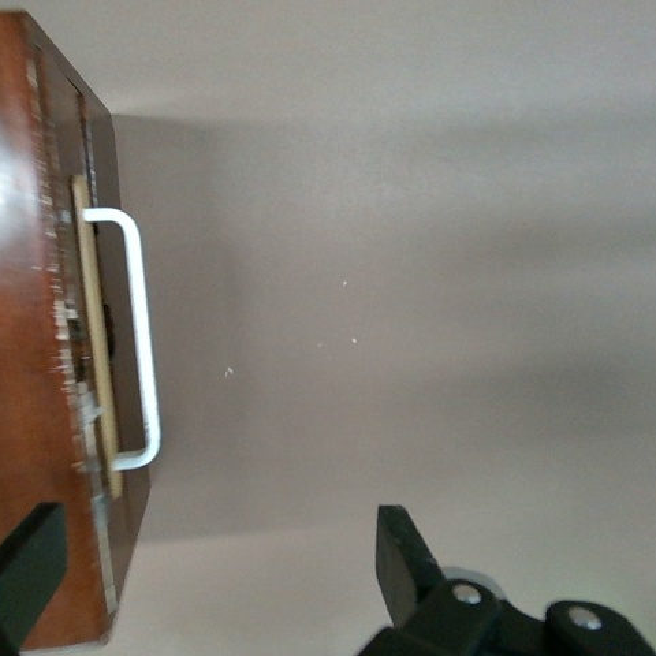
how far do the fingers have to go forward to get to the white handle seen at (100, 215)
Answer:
Around 16.7 cm forward.
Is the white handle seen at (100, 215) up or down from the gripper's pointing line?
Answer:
Move up.
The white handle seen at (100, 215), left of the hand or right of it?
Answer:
It's left for the white handle seen at (100, 215).
